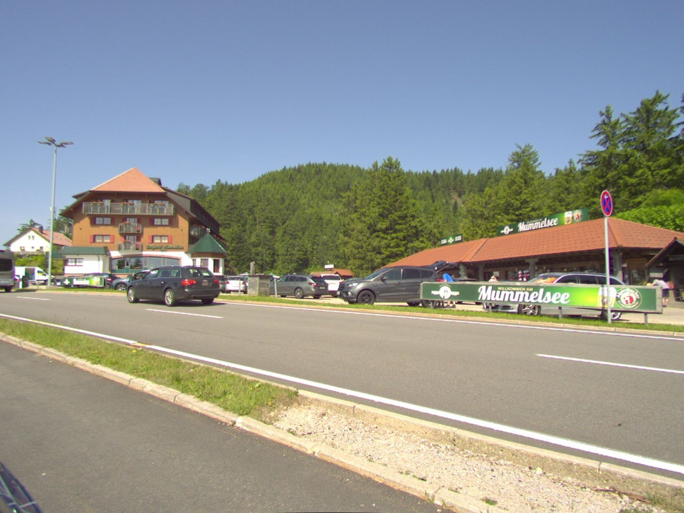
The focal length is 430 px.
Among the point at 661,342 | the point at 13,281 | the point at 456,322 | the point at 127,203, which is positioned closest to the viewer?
the point at 661,342

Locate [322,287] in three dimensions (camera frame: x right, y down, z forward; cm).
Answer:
(-114, 174, 2491)

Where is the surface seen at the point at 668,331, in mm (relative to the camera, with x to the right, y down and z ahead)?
(6681, 1491, 8919)

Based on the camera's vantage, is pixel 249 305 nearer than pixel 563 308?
No

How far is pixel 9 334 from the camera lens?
319 inches

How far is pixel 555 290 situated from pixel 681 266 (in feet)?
64.7

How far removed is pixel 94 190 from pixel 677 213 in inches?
2929

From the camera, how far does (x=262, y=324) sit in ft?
33.1

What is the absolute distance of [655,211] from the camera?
37032mm

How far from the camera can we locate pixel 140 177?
230 feet

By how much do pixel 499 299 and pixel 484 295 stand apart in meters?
0.41

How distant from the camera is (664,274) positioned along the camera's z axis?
26764mm

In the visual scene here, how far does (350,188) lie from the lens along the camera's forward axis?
249 feet

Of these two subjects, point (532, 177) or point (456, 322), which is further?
point (532, 177)

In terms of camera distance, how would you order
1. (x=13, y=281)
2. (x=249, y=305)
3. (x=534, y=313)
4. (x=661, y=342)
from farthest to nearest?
(x=13, y=281) → (x=249, y=305) → (x=534, y=313) → (x=661, y=342)

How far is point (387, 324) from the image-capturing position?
10.2 metres

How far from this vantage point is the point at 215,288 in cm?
1451

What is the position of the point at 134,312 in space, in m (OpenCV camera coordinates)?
(-6.45, 1.69, 13.10)

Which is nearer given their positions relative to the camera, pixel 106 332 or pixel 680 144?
pixel 106 332

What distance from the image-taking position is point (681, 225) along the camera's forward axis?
114 ft

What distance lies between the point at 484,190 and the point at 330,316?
67266 mm

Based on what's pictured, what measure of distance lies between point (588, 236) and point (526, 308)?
69.5 ft

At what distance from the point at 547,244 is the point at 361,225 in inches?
1502
